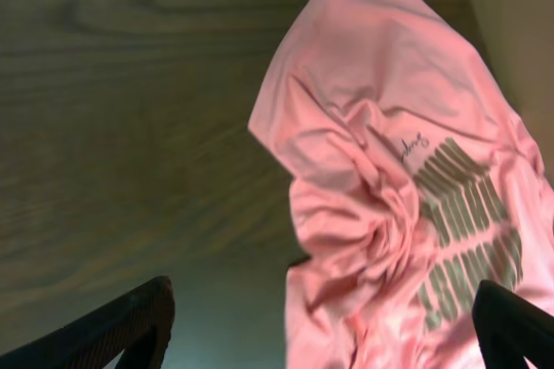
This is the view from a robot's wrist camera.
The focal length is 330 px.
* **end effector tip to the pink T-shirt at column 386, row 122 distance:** 299 millimeters
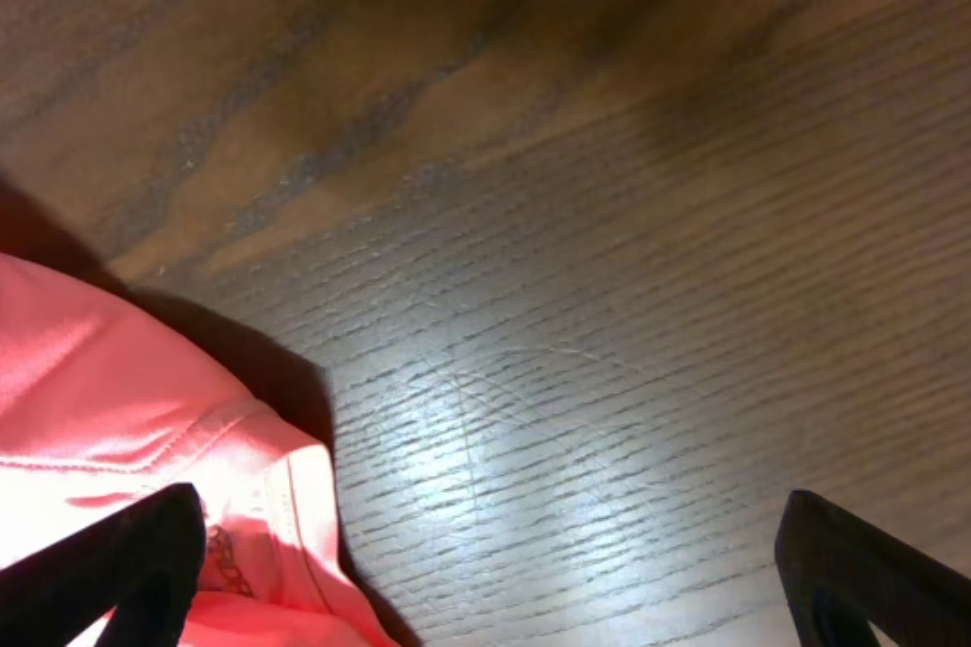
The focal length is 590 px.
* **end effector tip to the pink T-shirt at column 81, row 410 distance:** 107 millimeters
